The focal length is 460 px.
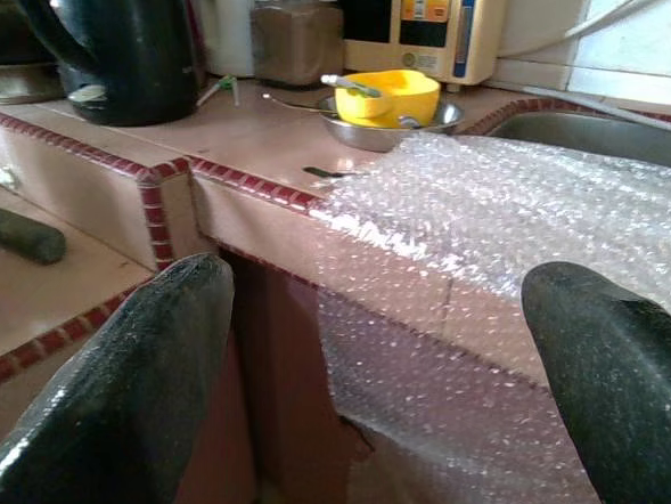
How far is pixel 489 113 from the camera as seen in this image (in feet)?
1.937

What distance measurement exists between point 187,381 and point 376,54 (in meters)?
0.688

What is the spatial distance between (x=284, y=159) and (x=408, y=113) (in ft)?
0.418

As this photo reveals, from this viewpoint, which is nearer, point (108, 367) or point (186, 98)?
point (108, 367)

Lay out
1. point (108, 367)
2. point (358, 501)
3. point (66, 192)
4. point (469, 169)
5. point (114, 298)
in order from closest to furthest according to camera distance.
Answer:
point (108, 367), point (469, 169), point (114, 298), point (66, 192), point (358, 501)

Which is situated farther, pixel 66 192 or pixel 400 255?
pixel 66 192

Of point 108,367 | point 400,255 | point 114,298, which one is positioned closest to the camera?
point 108,367

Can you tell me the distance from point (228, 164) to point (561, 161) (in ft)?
0.933

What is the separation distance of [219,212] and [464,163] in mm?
225

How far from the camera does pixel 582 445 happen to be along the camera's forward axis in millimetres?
76

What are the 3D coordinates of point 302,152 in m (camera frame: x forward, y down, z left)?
(0.457, -0.098, 0.032)

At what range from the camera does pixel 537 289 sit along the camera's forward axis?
0.094 meters

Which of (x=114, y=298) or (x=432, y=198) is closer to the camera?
(x=432, y=198)

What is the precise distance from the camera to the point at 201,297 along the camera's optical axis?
82 mm

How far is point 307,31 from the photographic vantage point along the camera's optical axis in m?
0.633

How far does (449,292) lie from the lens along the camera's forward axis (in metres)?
0.287

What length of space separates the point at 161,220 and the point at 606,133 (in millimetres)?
567

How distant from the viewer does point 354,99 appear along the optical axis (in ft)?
1.406

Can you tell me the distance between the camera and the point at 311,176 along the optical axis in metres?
0.401

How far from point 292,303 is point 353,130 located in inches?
7.62

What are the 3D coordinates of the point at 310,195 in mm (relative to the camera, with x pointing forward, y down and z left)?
(366, -45, 20)

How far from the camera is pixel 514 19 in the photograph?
2.276 ft

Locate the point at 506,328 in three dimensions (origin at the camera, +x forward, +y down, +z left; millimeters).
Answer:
(273, 45, -101)
